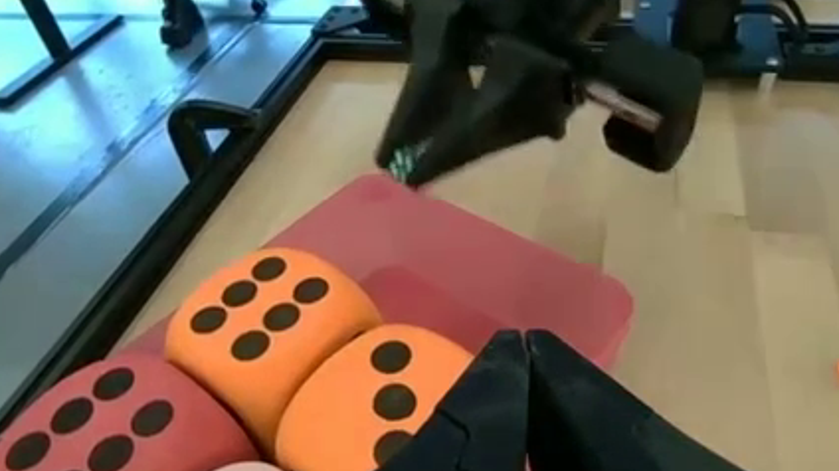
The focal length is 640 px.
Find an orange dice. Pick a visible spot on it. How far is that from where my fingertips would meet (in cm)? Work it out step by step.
Where the fingertips would meet: at (514, 358), depth ≈ 11.0 cm
Orange dice: at (279, 309), depth ≈ 29.9 cm
Ahead = object depth - fingertip depth = 29.9 - 11.0 = 18.9 cm
Right of the fingertips ≈ -9.2 cm
Down from the fingertips ≈ 1.1 cm
Total distance = sqrt(ahead^2 + right^2 + down^2) = sqrt(18.9^2 + (-9.2)^2 + 1.1^2) = 21.0 cm
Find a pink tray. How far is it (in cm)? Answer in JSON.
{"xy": [460, 280], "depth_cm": 40.6}
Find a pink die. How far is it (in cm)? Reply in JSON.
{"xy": [125, 426], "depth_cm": 25.8}
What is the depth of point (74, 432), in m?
0.257
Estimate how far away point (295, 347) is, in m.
0.284
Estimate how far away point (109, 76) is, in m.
2.483
